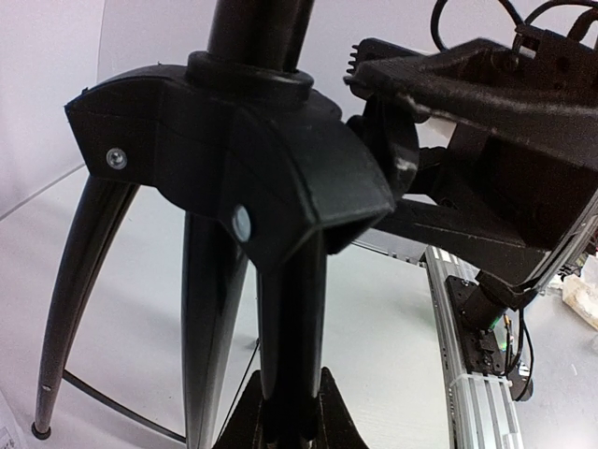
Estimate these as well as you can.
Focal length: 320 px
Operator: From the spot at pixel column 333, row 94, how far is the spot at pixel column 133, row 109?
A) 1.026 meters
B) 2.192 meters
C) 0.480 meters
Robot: C
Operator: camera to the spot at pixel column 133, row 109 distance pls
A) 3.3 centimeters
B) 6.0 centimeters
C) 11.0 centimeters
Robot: B
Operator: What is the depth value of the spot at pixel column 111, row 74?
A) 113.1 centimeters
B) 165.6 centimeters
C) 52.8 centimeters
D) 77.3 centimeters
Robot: C
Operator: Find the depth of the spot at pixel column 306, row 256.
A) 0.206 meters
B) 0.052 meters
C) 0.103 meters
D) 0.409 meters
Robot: B
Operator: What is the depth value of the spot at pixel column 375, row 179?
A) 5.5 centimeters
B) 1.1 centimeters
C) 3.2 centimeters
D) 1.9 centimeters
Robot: A
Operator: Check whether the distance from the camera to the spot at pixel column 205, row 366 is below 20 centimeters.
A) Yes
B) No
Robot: A
